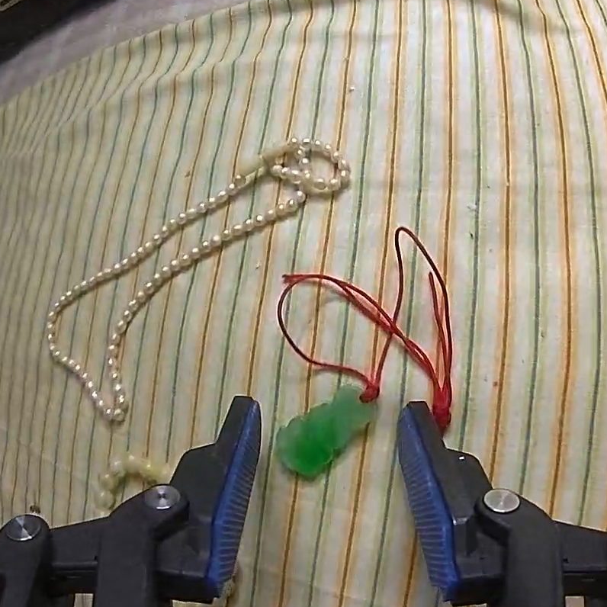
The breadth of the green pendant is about fifteen millimetres.
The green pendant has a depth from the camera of one hundred twenty-nine millimetres.
